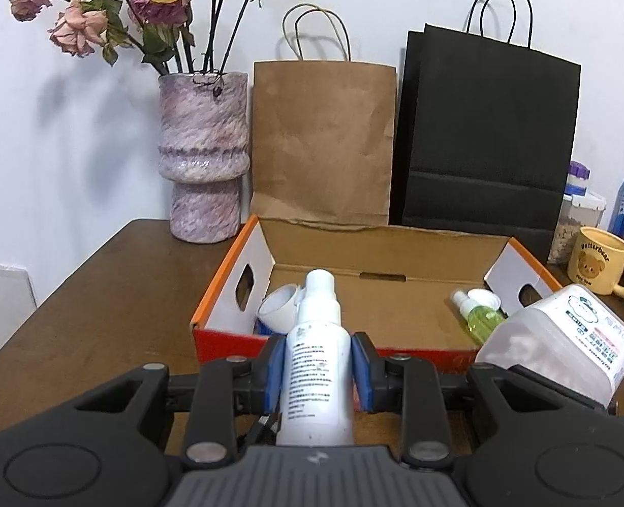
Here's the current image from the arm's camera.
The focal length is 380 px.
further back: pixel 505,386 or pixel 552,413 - pixel 505,386
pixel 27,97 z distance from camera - 55 cm
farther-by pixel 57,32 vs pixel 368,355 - 19 cm
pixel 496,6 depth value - 47 cm
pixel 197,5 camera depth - 49 cm
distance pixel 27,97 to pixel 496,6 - 88 cm
